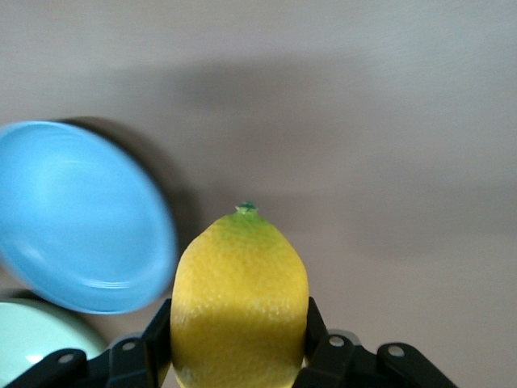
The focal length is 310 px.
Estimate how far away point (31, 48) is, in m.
0.261
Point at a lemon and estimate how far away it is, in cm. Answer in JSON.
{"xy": [241, 288], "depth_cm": 11.1}
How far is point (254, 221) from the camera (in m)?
0.137
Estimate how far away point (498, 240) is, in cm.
24.5
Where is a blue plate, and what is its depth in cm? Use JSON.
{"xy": [89, 234], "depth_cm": 31.2}
